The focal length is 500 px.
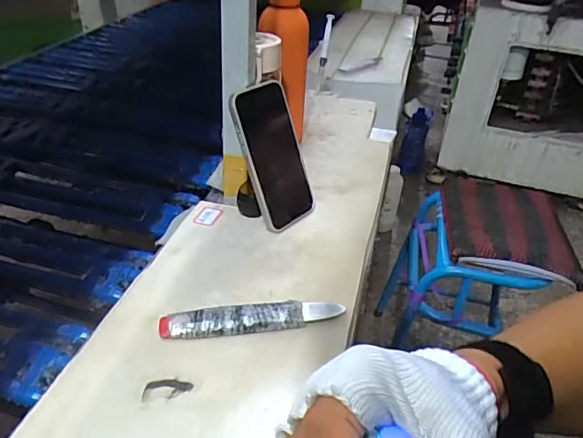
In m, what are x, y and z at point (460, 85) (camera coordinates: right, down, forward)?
(0.611, -0.483, 1.810)

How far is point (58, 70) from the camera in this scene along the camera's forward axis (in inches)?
44.80

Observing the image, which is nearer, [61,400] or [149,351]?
[61,400]

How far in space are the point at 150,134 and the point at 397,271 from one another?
0.805 metres

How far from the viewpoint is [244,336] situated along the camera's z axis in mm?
444

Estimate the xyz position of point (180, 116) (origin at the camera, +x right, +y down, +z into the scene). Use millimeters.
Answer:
(-230, -213, 1039)

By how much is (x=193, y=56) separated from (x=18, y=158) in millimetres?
631

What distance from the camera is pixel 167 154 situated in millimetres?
848

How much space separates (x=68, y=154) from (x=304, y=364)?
1.897ft

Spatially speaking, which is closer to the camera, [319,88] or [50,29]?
[319,88]

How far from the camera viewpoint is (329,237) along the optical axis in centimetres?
56.8

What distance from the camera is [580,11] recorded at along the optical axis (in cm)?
169.3

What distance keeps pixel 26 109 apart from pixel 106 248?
504 mm

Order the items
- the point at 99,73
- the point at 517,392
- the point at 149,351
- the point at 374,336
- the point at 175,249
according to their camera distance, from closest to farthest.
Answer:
the point at 517,392
the point at 149,351
the point at 175,249
the point at 99,73
the point at 374,336

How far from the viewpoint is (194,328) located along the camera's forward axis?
0.439m

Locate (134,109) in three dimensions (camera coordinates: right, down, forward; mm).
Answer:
(-319, -222, 1019)

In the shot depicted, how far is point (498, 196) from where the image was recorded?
1.111m

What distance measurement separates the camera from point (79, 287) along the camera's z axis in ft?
1.942

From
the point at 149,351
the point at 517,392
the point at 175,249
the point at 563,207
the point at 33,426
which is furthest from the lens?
the point at 563,207

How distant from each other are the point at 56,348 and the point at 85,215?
0.873 feet

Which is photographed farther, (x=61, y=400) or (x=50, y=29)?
(x=50, y=29)

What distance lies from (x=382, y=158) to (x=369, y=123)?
0.152m

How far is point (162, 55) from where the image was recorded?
1.291 metres
